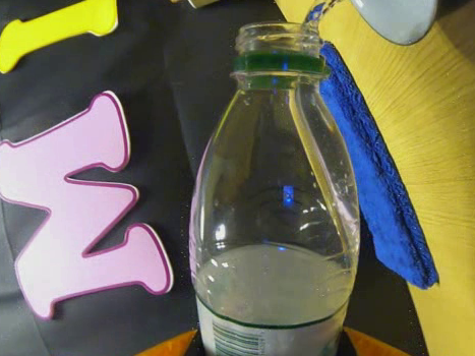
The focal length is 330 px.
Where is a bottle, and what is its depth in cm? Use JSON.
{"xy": [273, 214], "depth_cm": 9.4}
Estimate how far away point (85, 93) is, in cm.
47.0
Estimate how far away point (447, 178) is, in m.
0.239
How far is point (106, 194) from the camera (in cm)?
43.9
